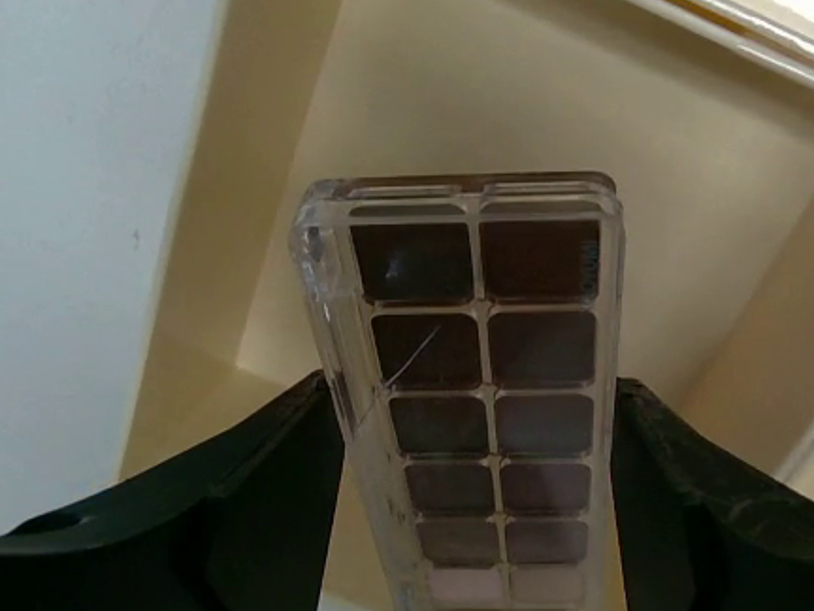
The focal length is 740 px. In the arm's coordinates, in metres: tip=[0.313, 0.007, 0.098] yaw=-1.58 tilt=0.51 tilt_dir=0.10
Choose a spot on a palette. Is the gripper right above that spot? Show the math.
Palette: pixel (462, 295)
Spot straight below the gripper: (477, 390)
Error right in the image ≈ 0.000 m
Error up in the image ≈ 0.027 m
Image right, in the arm's axes = (cos(yaw), sin(yaw)) = (cos(-1.58), sin(-1.58)) = (-0.009, -1.000)
Image up, in the arm's axes = (-sin(yaw), cos(yaw)) = (1.000, -0.009)
Move = error right × image right + error up × image up = 0.000 × (-0.009, -1.000) + 0.027 × (1.000, -0.009) = (0.027, 0.000) m
New position = tip + move = (0.313, 0.007) + (0.027, 0.000) = (0.340, 0.007) m
Length of the move = √(0.027² + 0.000²) = 0.027 m
Lined up (within 0.02 m)? 0.027 ≥ 0.02, so no
